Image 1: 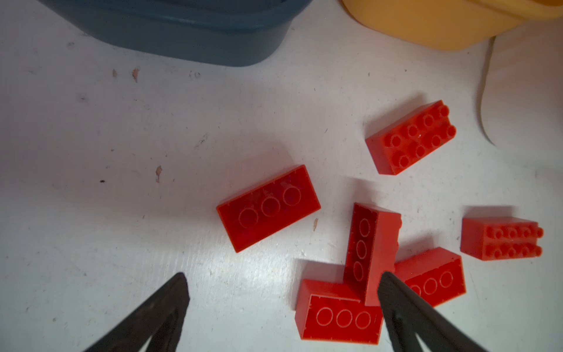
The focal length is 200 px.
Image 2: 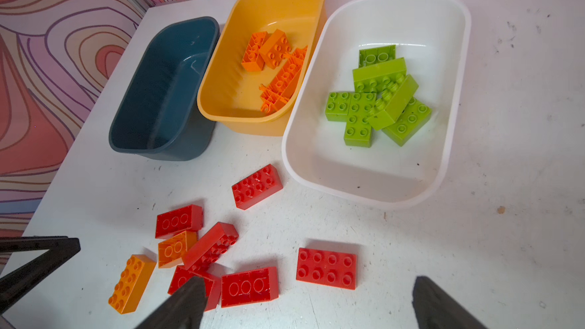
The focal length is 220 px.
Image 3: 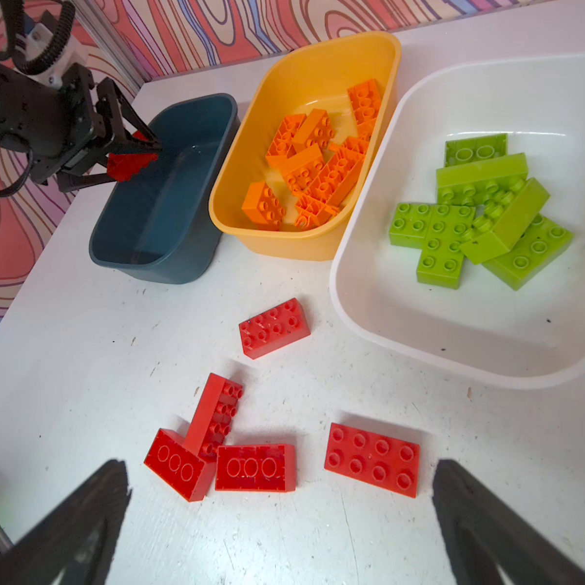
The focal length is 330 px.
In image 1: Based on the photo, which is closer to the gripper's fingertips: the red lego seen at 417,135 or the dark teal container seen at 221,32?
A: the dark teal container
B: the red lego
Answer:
A
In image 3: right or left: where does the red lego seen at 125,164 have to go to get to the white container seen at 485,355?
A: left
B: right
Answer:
B
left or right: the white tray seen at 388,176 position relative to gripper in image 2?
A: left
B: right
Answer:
B
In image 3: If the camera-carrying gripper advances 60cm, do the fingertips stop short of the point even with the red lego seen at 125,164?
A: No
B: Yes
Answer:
A
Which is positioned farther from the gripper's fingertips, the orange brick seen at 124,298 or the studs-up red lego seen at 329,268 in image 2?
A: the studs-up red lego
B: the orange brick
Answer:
B
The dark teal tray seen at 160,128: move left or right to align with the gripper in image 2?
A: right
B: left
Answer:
A
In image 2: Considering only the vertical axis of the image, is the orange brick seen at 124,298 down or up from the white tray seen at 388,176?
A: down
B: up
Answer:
A
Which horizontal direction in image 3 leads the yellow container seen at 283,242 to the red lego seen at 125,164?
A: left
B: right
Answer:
A
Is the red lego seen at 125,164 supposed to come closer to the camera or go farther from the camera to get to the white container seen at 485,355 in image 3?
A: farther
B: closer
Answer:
B
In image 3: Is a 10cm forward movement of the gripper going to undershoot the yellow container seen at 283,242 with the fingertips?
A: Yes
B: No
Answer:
A
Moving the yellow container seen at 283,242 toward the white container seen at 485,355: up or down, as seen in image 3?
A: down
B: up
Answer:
A
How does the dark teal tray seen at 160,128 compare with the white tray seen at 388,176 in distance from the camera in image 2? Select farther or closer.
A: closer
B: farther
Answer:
B
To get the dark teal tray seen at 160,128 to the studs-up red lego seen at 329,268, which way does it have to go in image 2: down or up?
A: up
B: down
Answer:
B
